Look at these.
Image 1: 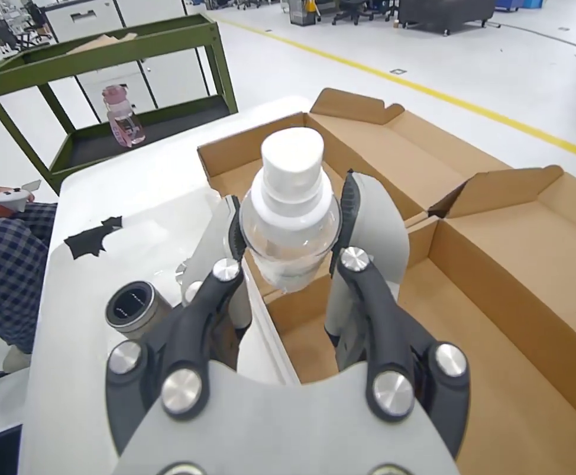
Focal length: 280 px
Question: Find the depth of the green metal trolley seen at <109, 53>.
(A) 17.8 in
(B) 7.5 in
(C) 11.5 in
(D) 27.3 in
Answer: (D)

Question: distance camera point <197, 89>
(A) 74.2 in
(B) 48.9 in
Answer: (A)

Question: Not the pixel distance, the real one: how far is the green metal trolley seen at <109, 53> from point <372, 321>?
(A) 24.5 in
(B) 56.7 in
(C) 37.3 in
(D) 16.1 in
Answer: (C)

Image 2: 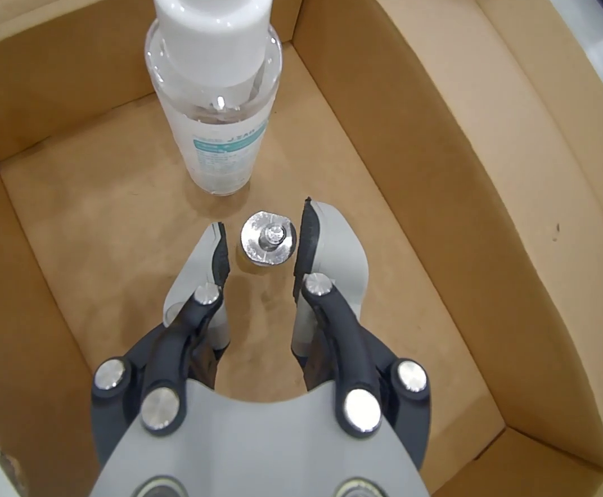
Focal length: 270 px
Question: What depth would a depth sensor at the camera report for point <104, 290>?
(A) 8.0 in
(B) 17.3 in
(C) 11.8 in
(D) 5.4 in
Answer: (D)

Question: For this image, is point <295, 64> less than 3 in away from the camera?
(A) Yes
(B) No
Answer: (B)

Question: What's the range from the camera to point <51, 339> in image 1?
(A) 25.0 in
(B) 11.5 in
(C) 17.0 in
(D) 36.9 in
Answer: (B)

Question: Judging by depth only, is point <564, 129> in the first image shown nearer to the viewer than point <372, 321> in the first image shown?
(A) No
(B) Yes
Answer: (A)

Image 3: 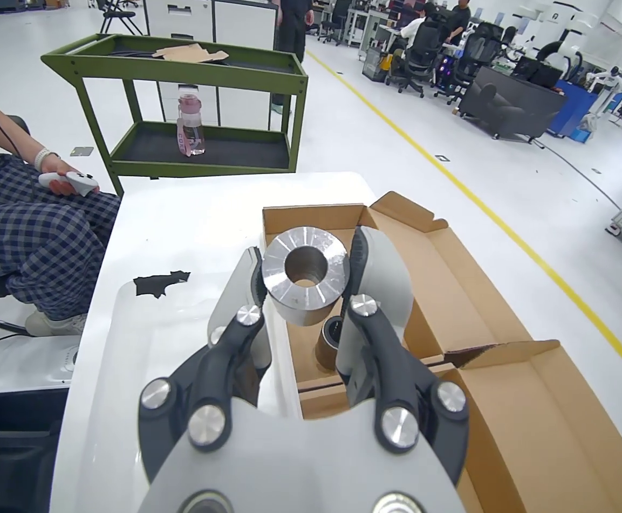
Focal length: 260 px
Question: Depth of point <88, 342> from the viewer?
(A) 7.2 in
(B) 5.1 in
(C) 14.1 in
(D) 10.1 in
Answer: (C)

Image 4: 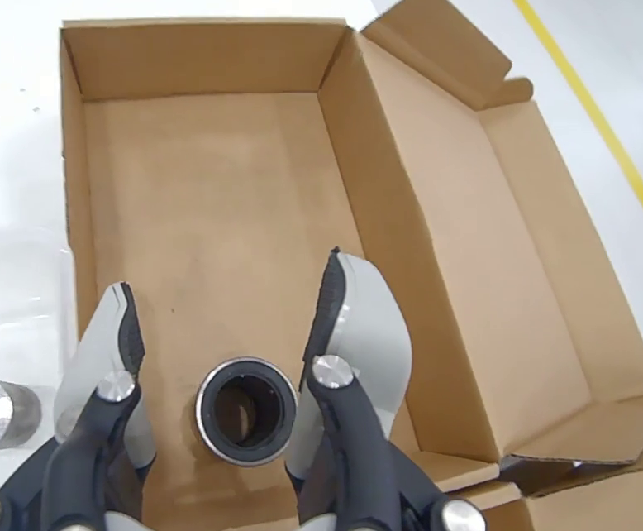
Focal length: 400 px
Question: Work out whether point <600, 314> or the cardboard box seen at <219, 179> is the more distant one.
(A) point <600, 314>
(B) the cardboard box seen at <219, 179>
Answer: (A)

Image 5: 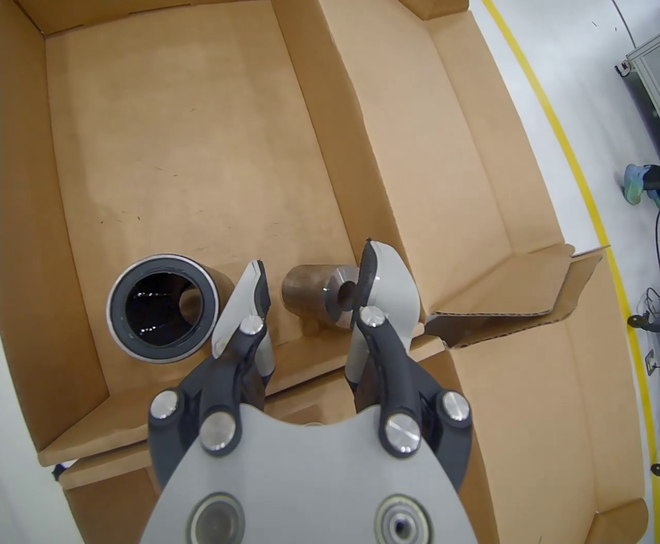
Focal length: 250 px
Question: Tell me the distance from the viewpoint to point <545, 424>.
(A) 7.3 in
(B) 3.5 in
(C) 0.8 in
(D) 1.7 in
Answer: (A)

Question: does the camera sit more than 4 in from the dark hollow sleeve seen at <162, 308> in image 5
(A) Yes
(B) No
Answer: (A)

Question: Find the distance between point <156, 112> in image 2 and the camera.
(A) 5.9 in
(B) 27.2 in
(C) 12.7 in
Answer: (A)

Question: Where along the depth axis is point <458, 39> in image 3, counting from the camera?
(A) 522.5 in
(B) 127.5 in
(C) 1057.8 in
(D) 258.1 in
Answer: (B)

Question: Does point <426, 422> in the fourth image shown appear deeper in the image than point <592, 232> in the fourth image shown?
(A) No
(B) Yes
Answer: (A)

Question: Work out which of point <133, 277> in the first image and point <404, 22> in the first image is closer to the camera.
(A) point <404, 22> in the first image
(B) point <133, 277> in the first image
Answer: (B)

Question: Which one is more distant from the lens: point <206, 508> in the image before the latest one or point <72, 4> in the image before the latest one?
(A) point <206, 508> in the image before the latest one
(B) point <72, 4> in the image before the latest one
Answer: (B)

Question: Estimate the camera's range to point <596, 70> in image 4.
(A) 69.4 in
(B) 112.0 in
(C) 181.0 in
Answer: (A)

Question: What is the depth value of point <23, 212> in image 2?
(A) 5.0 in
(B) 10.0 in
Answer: (A)

